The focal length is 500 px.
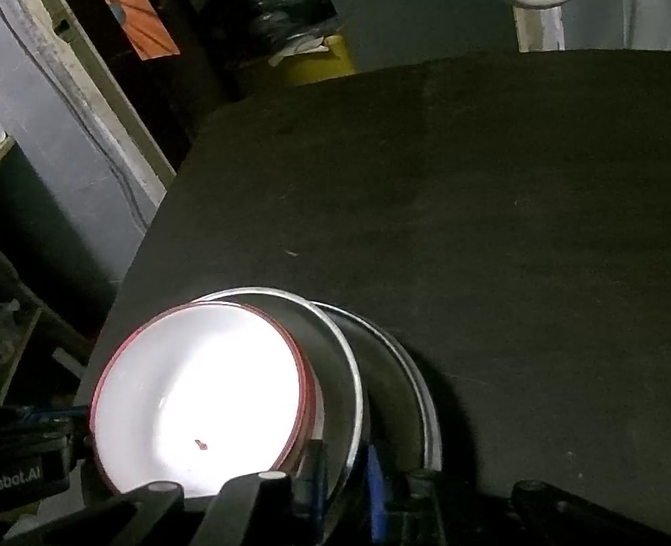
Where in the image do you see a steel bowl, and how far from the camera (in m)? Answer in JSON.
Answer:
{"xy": [336, 363], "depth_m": 0.164}

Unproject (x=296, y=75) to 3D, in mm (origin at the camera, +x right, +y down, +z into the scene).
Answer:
(-136, -685, 1630)

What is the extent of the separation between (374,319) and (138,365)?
0.442 feet

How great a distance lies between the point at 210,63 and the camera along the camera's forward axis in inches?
58.50

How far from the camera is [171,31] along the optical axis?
1.305 m

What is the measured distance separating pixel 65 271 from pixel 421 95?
110.5 cm

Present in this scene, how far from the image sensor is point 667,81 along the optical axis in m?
0.337

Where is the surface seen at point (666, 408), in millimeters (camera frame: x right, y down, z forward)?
(152, 57, 186)

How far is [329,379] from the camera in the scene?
0.533 feet

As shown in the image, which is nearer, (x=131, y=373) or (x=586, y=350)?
(x=131, y=373)

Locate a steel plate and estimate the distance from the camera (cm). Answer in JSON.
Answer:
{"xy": [418, 391], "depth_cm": 18.0}

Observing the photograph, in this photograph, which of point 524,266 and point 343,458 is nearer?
point 343,458

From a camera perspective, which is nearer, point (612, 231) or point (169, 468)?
point (169, 468)

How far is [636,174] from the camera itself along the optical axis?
11.05 inches

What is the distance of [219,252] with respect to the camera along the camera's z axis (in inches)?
13.96

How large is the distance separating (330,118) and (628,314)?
0.979ft

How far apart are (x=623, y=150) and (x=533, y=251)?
0.391 ft

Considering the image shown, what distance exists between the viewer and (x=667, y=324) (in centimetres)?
21.1

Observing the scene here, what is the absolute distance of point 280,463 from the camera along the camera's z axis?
139 millimetres
